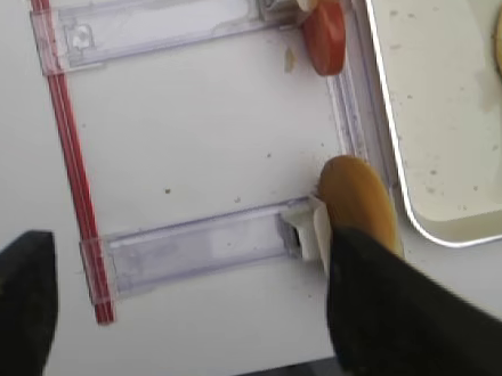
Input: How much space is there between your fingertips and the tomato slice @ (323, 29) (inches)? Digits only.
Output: 7.6
